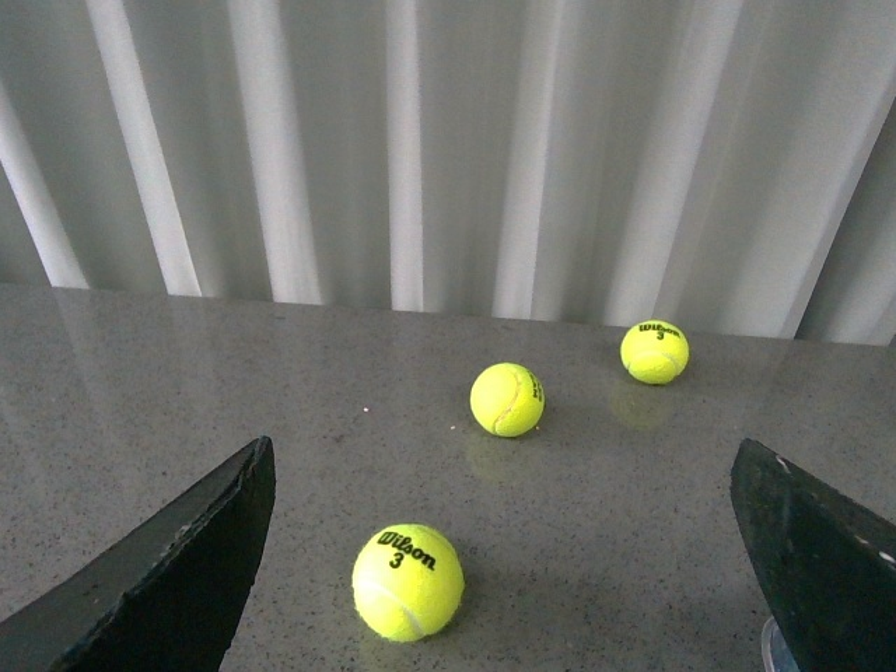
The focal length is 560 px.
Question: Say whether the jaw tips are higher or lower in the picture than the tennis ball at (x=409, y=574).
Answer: higher

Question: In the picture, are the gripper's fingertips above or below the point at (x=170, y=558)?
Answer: above

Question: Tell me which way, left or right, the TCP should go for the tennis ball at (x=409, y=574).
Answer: left

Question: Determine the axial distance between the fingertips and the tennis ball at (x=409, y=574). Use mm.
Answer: 136 millimetres

